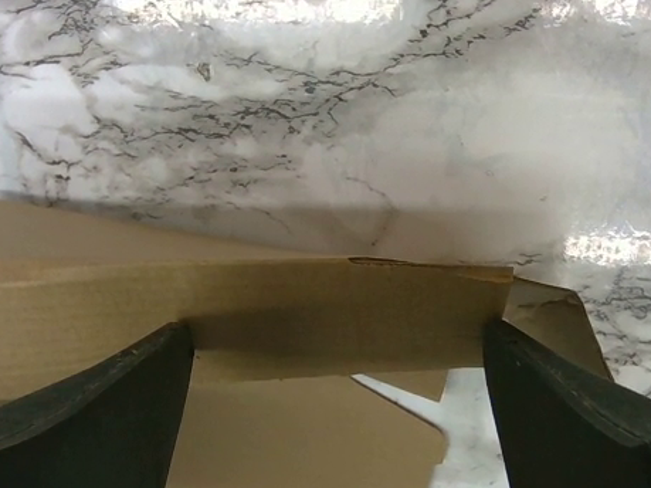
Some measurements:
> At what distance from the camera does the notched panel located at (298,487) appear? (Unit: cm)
Looks like 26.4 centimeters.
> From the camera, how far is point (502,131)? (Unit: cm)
Roughly 19.2 centimeters from the viewpoint.
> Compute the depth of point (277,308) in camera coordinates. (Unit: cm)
It's 14.5 centimeters away.
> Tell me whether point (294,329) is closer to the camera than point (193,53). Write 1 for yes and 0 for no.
1
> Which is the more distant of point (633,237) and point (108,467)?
Point (633,237) is farther.
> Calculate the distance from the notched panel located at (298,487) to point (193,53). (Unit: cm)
Roughly 19.8 centimeters.
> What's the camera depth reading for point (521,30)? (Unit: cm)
Approximately 18.0 centimeters.
